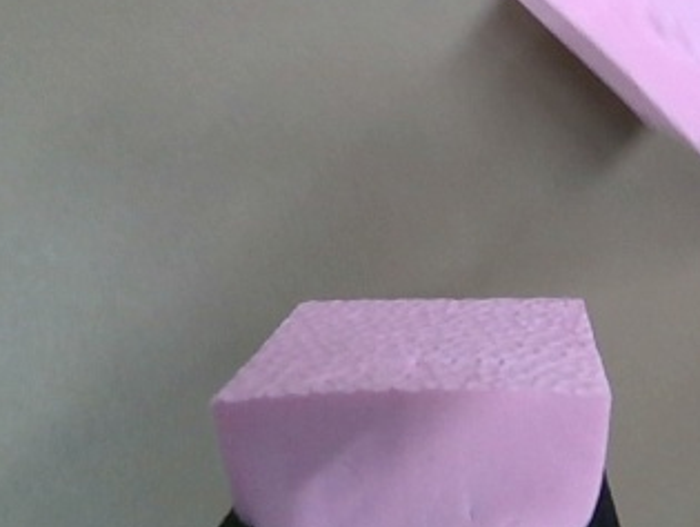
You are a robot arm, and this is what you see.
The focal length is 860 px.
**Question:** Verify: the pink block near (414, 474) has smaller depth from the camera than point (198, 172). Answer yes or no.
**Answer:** Yes.

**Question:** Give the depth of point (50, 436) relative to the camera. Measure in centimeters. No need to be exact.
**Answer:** Approximately 30 cm.

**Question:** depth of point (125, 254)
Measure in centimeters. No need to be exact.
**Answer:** Its depth is about 28 cm.

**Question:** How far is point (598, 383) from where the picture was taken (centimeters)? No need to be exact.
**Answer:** 13 cm from the camera.

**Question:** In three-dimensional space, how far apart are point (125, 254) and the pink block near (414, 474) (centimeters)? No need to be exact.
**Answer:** Just about 17 cm.

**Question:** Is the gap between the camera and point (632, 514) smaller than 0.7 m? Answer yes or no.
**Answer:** Yes.

